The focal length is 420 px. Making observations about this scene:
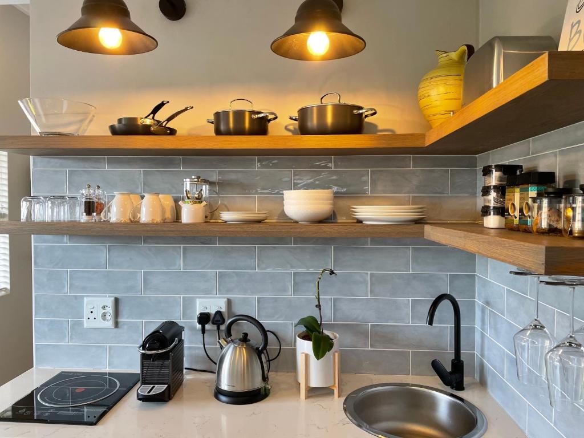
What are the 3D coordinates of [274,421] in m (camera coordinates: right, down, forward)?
(-0.06, 0.67, 1.39)

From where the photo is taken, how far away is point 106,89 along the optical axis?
1781 mm

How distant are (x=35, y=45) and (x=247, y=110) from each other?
1.01 metres

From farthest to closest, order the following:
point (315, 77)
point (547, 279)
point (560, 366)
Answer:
1. point (315, 77)
2. point (547, 279)
3. point (560, 366)

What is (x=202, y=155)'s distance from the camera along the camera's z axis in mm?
1748

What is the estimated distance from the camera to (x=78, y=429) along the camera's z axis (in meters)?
1.35

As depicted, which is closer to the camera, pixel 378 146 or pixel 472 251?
pixel 472 251

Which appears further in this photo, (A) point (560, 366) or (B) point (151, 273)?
(B) point (151, 273)

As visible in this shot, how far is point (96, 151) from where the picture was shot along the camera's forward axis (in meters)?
1.62

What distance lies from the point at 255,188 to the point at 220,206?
164mm

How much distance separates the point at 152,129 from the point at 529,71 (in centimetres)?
125

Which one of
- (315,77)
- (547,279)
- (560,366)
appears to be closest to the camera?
(560,366)

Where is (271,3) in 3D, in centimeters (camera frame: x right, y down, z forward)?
(-9, -89, 174)

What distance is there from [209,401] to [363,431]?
1.82 ft

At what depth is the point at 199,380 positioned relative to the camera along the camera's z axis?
1.69 m

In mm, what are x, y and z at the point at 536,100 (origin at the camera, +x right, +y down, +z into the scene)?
(474, -229, 817)

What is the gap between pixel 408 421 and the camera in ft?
5.18

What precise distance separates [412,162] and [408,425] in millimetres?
1010

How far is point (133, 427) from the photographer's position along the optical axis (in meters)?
1.35

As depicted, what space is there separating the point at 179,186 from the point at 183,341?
639 millimetres

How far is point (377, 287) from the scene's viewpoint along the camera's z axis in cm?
175

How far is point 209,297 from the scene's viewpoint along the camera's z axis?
178cm

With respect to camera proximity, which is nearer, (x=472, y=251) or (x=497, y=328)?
(x=472, y=251)
